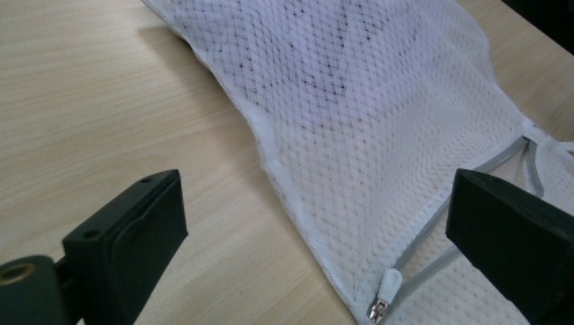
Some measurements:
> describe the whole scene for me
A white mesh bag with a grey-edged zipper lies on a pale wood-grain surface, with something light-colored and dark-spotted showing through the mesh near the top. Two black gripper fingers come in from the lower left and right, with the zipper pull between them near the bottom edge.
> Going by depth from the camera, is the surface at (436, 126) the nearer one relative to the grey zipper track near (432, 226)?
no
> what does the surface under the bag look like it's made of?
light wood or wood laminate
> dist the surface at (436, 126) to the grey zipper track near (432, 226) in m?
0.09 m
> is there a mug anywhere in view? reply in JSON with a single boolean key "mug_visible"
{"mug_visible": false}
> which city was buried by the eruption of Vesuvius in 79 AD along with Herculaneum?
Pompeii
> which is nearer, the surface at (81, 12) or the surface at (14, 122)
the surface at (14, 122)
